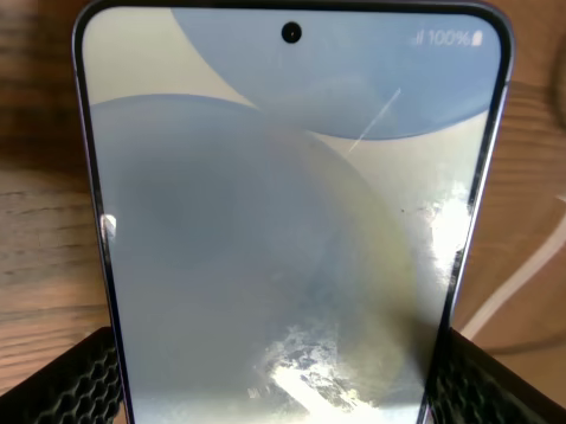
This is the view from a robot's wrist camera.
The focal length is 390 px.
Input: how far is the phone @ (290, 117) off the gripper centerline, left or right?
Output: Laterally, the phone lies away from the gripper tips by 5 millimetres to the right.
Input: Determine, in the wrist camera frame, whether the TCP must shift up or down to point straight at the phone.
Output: In the wrist camera frame, the gripper points at the phone by going up.
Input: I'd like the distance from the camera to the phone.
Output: The phone lies at roughly 72 millimetres from the camera.
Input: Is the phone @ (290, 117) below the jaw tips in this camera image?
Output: No.
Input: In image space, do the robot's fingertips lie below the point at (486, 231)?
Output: Yes.
